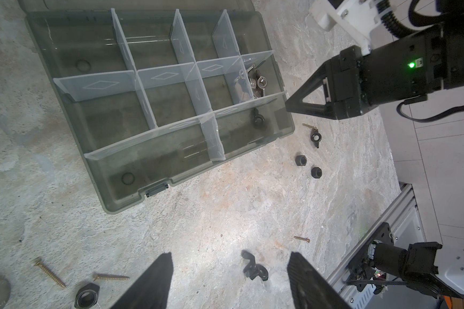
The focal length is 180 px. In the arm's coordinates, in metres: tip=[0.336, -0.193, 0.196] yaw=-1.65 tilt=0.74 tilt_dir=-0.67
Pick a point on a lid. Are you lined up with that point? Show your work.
Lid: at (37, 0)
Going straight down, the gripper lands at: (169, 213)
Offset right in the picture ~ -0.149 m
Offset up in the picture ~ 0.225 m
Picture right, in the arm's axes = (cos(yaw), sin(yaw)) = (cos(-1.65), sin(-1.65)) = (-0.079, -0.997)
Picture up, in the arm's axes = (-sin(yaw), cos(yaw)) = (0.997, -0.079)
Move = offset right * picture right + offset up * picture up = -0.149 * (-0.079, -0.997) + 0.225 * (0.997, -0.079) = (0.236, 0.131) m
Goal = tip + move = (0.336, -0.193) + (0.236, 0.131) = (0.572, -0.062) m
Length of the move = sqrt(0.236**2 + 0.131**2) = 0.270 m
Lined up (within 0.02 m)? 0.270 >= 0.02, so no
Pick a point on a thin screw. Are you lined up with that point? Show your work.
Thin screw: at (39, 263)
Going straight down, the gripper lands at: (169, 213)
Offset right in the picture ~ -0.134 m
Offset up in the picture ~ -0.039 m
Picture right, in the arm's axes = (cos(yaw), sin(yaw)) = (cos(-1.65), sin(-1.65)) = (-0.079, -0.997)
Picture up, in the arm's axes = (-sin(yaw), cos(yaw)) = (0.997, -0.079)
Move = offset right * picture right + offset up * picture up = -0.134 * (-0.079, -0.997) + (-0.039) * (0.997, -0.079) = (-0.028, 0.137) m
Goal = tip + move = (0.336, -0.193) + (-0.028, 0.137) = (0.308, -0.056) m
Length of the move = sqrt((-0.028)**2 + 0.137**2) = 0.140 m
Lined up (within 0.02 m)? 0.140 >= 0.02, so no
